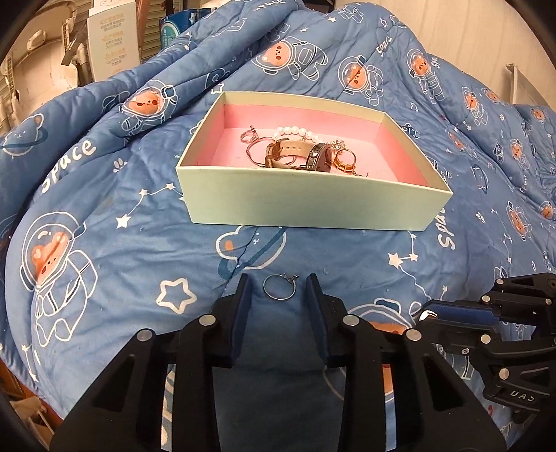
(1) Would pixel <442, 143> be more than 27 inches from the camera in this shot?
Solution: No.
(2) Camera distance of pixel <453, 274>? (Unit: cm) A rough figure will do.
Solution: 13
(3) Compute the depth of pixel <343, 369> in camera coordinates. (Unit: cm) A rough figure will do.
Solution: 9
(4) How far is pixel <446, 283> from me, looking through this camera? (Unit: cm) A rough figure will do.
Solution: 13
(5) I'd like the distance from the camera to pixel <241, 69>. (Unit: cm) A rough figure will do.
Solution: 25
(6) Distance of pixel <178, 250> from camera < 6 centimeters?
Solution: No.
